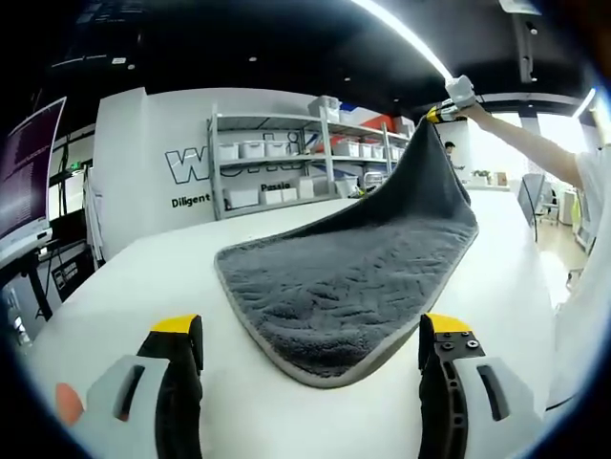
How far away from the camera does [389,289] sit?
0.190 meters

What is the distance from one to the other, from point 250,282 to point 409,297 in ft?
0.605

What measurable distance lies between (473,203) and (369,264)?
82.7cm

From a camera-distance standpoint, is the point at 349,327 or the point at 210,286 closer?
the point at 349,327

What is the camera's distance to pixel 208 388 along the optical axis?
8.8cm

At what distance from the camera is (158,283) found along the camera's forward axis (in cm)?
25.6

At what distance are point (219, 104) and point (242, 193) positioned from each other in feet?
4.731

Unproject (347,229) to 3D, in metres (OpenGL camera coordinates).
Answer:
(0.087, -0.001, -0.456)

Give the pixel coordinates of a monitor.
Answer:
[24,172]

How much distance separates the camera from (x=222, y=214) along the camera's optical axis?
2069mm

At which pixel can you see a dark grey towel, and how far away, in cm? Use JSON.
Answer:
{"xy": [353, 277], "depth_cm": 22.6}

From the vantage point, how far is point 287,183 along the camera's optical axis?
121.77 inches

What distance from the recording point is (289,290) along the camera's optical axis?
21.1cm

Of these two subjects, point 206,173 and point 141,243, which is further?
point 206,173

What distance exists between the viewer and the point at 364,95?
3.490 meters

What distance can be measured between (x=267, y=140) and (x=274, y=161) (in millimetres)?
724

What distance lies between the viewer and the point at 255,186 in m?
2.808

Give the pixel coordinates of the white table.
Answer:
[134, 287]

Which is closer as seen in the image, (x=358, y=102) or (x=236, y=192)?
(x=236, y=192)

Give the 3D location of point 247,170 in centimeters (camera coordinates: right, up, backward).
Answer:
(-87.1, 82.2, -270.9)
